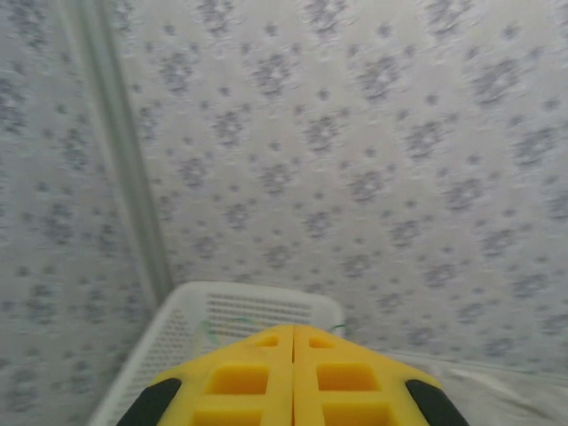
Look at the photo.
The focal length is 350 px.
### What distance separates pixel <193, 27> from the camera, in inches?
14.9

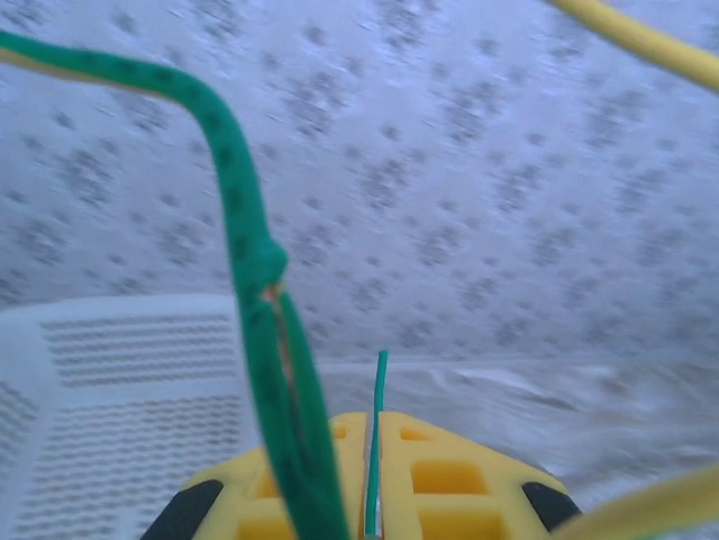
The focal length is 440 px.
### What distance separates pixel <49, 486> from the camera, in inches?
14.9

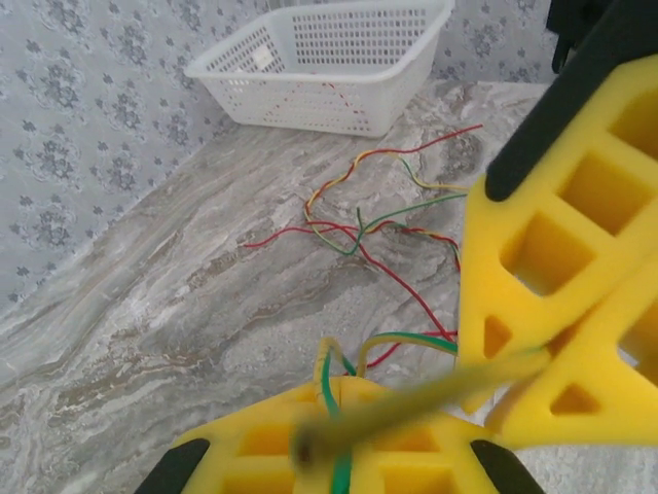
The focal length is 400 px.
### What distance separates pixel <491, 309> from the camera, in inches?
2.5

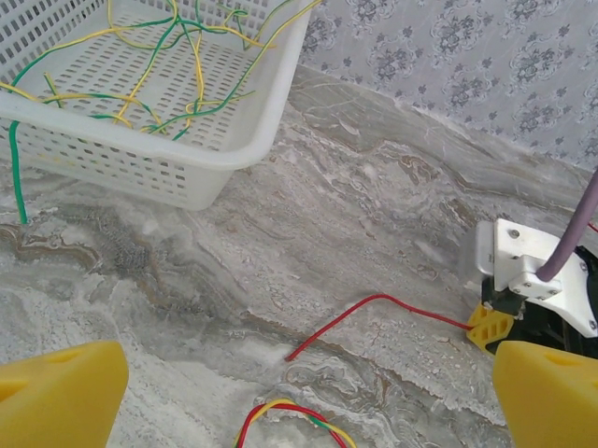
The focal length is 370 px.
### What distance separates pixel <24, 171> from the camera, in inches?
11.5

